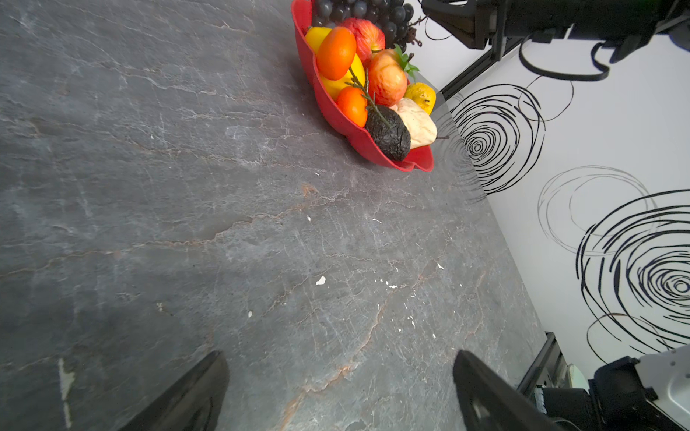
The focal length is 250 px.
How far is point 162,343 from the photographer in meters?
0.126

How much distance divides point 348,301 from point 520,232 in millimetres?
671

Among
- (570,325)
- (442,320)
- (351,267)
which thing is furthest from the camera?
(570,325)

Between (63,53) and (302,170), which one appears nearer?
(63,53)

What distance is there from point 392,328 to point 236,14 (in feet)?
1.145

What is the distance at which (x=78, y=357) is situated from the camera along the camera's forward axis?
106 millimetres

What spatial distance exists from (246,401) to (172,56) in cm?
23.9

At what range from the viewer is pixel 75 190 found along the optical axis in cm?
12.6

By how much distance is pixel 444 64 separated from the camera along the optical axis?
0.763 m

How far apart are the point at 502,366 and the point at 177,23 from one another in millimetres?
557

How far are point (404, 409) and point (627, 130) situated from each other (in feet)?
2.476

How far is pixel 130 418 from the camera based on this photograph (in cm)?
10.9

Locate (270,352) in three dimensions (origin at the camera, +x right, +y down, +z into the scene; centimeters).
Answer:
(-4.9, 8.4, 15.9)

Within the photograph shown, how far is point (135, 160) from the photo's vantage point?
0.150 meters

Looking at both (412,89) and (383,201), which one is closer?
(383,201)

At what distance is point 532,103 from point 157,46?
85.1 cm

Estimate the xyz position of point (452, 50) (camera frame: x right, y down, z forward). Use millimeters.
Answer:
(313, -445, 731)

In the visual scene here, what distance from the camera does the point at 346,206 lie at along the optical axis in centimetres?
26.9

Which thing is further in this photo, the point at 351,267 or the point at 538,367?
the point at 538,367

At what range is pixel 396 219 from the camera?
329 millimetres

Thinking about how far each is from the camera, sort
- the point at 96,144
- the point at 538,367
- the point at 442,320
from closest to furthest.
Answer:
the point at 96,144 < the point at 442,320 < the point at 538,367

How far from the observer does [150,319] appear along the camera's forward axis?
12.6cm

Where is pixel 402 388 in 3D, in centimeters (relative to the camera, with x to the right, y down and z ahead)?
(5.2, 14.8, 22.3)
